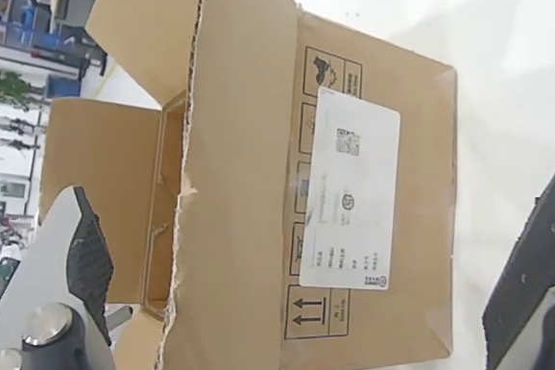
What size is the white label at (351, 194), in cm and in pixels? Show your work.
True size: about 12.6 cm
Endpoints: (343, 288), (361, 100)
Size in the image = sqrt((361 - 343)^2 + (288 - 100)^2) = 189 px
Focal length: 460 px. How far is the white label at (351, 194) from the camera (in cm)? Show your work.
Depth = focal length * true size / size in the image = 460 * 12.6 / 189 = 30.7 cm
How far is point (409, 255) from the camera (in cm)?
33.0
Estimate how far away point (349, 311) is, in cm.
30.0
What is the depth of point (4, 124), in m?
5.547
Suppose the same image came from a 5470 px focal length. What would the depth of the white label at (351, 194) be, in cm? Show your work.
Depth = focal length * true size / size in the image = 5470 * 12.6 / 189 = 364.7 cm
